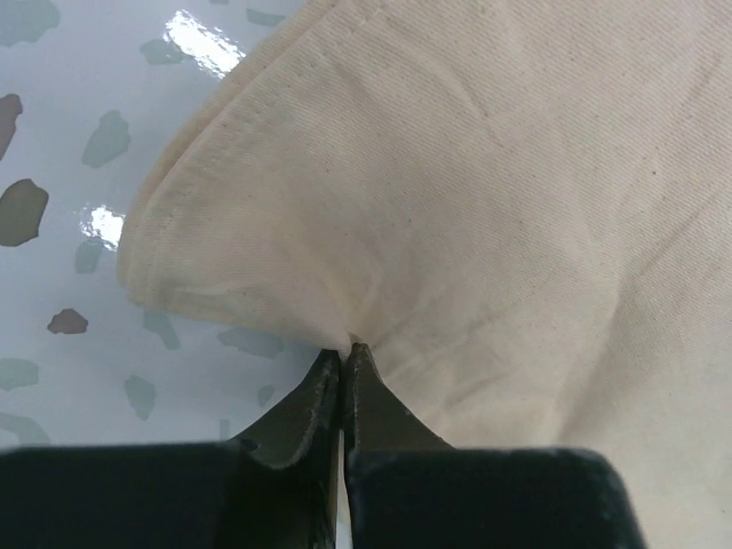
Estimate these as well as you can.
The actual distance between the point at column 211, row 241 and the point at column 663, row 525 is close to 22.3 centimetres.
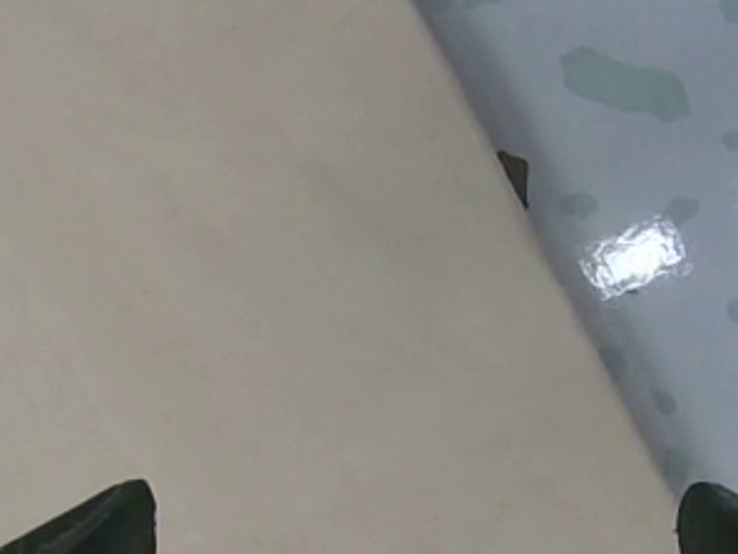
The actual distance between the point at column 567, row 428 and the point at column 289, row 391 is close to 8.1 centimetres.
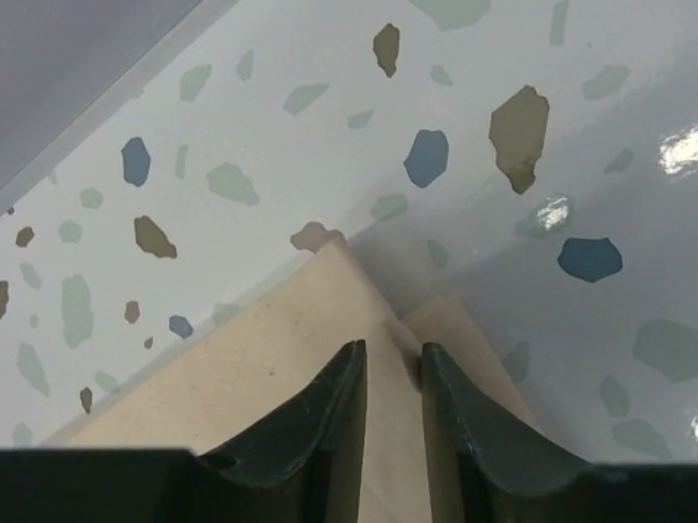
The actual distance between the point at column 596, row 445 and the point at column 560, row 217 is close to 6.3 centimetres.
